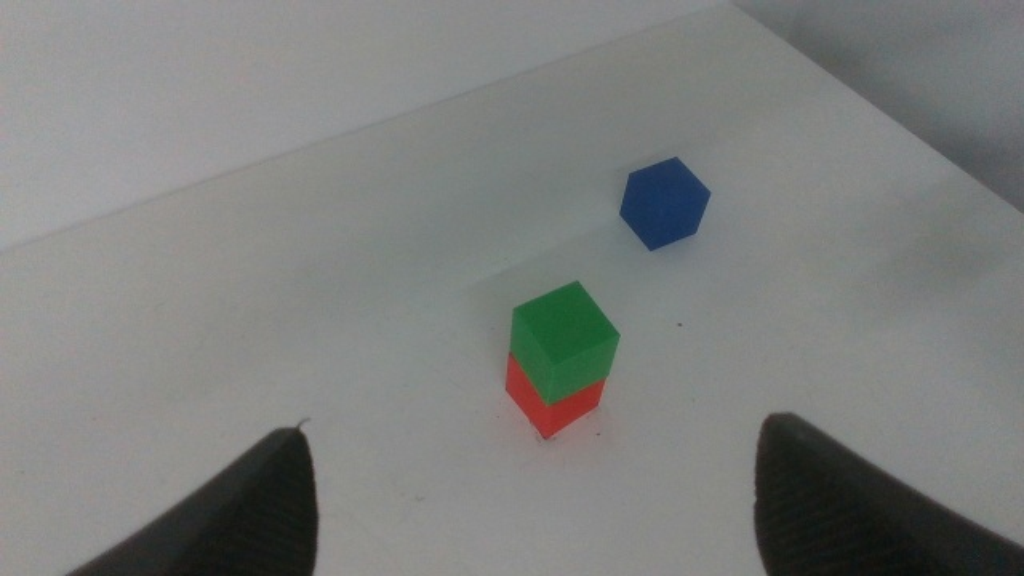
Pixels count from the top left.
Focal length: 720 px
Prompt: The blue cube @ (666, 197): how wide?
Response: 6.8 centimetres

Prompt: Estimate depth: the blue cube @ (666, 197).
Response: 61.0 centimetres

